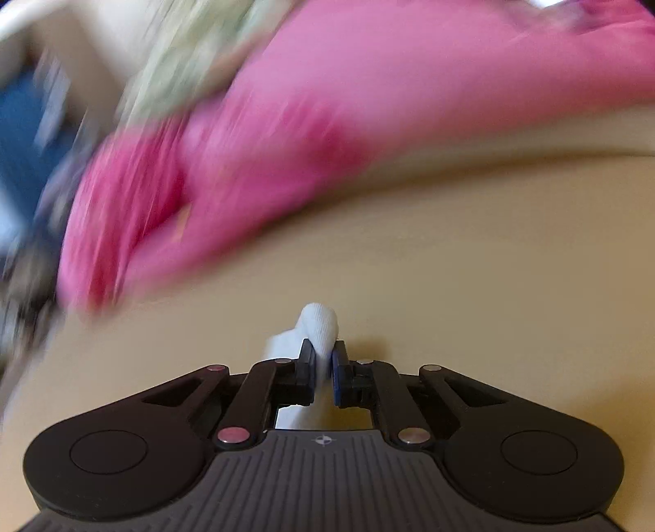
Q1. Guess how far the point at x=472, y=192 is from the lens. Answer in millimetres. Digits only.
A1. 267

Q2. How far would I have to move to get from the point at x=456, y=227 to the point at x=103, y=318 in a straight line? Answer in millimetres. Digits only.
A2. 739

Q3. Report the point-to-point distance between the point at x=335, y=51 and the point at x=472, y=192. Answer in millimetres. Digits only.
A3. 206

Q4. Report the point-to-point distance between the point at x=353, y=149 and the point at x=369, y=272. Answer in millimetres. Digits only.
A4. 137

